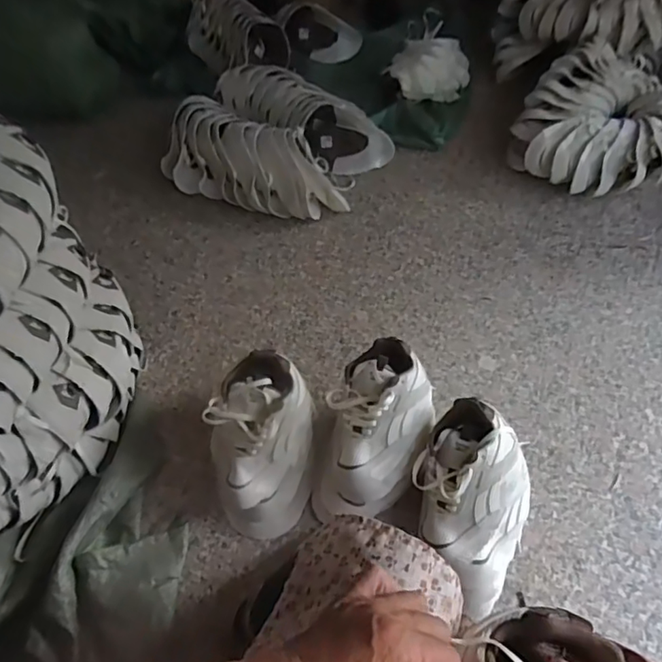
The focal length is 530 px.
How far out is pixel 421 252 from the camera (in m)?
1.172

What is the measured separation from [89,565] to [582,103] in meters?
1.402

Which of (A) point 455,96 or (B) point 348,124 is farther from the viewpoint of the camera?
(A) point 455,96

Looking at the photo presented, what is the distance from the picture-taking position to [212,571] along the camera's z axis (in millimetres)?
795

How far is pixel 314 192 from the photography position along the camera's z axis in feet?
3.887

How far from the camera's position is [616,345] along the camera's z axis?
1.028 metres

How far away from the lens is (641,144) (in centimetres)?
120.1

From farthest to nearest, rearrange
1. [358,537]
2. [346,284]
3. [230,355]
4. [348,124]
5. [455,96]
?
[455,96] → [348,124] → [346,284] → [230,355] → [358,537]

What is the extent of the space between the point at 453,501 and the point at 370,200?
77.3cm

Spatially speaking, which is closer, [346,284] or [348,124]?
[346,284]

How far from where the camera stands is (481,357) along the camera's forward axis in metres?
1.013

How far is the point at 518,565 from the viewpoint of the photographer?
2.623 ft

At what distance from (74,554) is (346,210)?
85.8 cm

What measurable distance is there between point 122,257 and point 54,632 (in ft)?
2.388

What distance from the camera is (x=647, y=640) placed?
74.5 cm

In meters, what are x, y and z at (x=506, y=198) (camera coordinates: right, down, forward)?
(0.420, -0.319, 1.283)

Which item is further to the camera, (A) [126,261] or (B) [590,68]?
(B) [590,68]

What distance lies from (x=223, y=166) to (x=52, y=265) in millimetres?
620

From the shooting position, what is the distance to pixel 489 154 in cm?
137.8

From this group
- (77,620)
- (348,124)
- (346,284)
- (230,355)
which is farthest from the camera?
(348,124)

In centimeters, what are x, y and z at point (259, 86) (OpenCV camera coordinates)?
(-17.9, -61.5, 134.5)

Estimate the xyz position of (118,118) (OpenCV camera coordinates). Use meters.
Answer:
(-0.582, -0.582, 1.465)

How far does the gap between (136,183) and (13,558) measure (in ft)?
2.967
